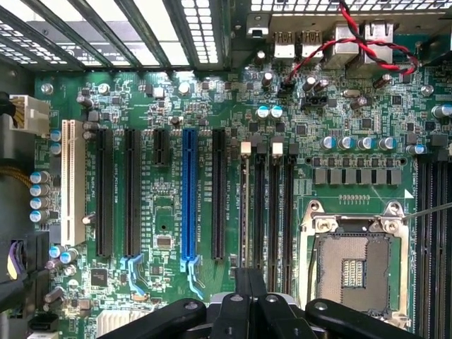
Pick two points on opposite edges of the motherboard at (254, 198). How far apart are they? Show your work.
True size ≈ 27.2 cm
Edges: (31, 203), (418, 195)
Size in pixels = sqrt((418 - 31)^2 + (203 - 195)^2) = 387 px
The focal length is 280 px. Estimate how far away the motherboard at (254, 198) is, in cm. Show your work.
Depth = focal length * true size / size in pixels = 280 * 27.2 / 387 = 19.7 cm
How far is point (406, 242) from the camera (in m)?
0.194
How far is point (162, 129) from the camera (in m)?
0.191
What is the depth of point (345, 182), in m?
0.191
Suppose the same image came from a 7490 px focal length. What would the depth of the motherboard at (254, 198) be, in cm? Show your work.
Depth = focal length * true size / size in pixels = 7490 * 27.2 / 387 = 526.4 cm
